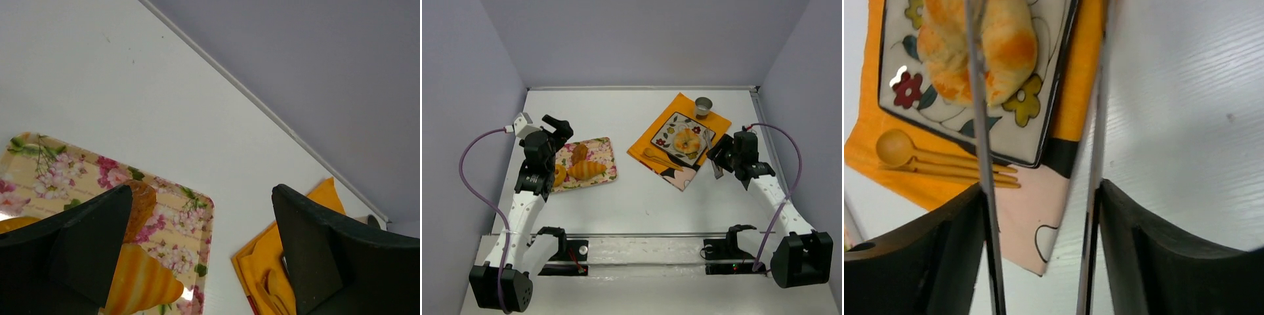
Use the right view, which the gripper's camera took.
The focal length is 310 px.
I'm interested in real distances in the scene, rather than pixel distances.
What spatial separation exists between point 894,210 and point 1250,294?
16.15 inches

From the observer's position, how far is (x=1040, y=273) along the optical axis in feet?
0.98

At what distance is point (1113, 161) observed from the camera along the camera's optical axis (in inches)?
9.96

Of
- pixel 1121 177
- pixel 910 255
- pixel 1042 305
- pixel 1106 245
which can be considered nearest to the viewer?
pixel 910 255

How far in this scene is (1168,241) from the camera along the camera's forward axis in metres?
0.08

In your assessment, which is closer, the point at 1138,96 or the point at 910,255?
the point at 910,255

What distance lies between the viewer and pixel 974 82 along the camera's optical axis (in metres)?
0.26

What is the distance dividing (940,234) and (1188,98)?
195mm

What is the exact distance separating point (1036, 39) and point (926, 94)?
0.13m

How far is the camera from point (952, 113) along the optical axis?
0.30 meters

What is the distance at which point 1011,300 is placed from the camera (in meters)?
0.32

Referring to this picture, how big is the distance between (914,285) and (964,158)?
9.94 inches

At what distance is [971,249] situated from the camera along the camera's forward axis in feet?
0.38

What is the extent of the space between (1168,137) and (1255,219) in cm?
8.1

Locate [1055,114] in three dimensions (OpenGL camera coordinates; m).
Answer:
(0.001, 0.036, -0.257)

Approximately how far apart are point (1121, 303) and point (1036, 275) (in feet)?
0.71

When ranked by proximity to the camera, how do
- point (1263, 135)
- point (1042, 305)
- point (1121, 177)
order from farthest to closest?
point (1042, 305) → point (1121, 177) → point (1263, 135)

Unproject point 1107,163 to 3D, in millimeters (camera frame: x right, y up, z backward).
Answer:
(43, -5, -256)

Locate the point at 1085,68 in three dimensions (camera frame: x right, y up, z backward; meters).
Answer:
(0.024, 0.069, -0.239)

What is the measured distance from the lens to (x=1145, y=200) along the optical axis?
247 mm

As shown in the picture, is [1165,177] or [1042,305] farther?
[1042,305]

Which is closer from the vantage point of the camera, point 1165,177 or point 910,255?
point 910,255

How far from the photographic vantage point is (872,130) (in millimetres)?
363
